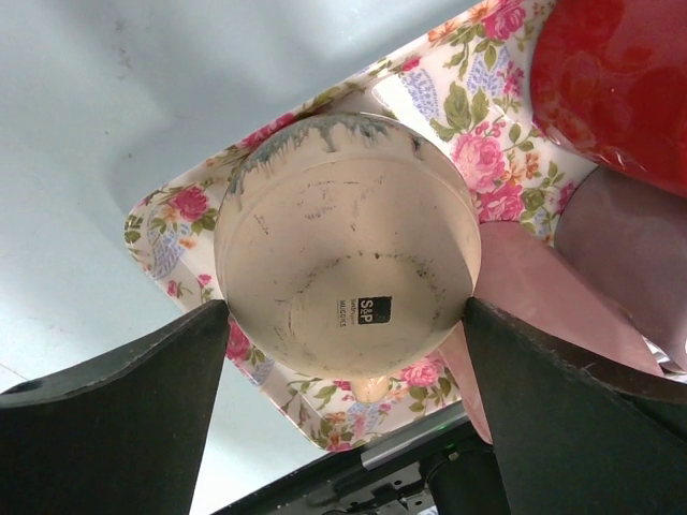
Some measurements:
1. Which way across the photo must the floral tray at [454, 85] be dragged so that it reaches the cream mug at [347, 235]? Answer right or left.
left
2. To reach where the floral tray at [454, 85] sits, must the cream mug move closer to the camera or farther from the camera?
farther
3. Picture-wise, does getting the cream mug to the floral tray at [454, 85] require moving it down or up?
up
